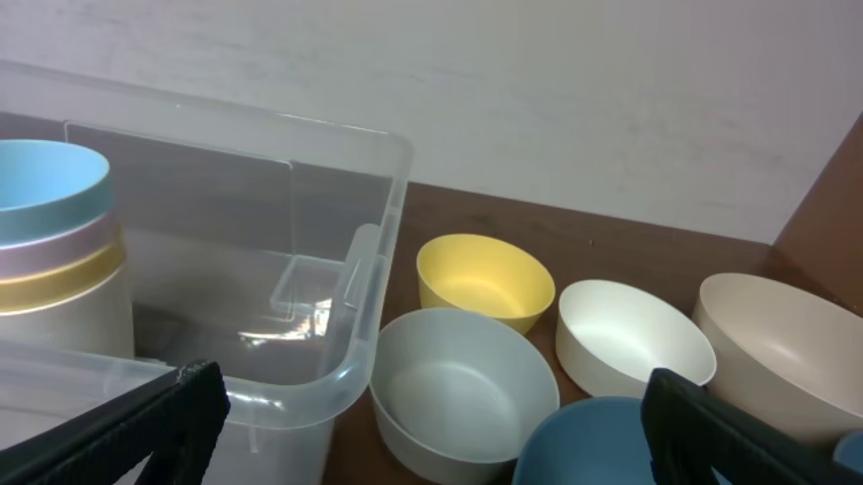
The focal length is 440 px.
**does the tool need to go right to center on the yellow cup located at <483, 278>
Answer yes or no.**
yes

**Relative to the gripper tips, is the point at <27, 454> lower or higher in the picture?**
lower

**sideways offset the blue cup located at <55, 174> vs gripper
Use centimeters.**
left 18.9 cm

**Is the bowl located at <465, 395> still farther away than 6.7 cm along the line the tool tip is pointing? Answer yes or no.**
yes

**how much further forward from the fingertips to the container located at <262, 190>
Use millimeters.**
274 mm

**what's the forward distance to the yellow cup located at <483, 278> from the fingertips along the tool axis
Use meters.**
0.297 m

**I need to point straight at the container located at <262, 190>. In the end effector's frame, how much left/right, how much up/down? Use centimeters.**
left 13.9 cm, down 4.1 cm

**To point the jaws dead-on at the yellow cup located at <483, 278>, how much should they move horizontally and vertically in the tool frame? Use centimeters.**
right 5.2 cm, down 13.6 cm

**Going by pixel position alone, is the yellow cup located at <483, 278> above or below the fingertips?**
above

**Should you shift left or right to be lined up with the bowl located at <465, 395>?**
right

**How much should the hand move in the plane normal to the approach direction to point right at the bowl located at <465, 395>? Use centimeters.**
right 2.6 cm, down 15.2 cm

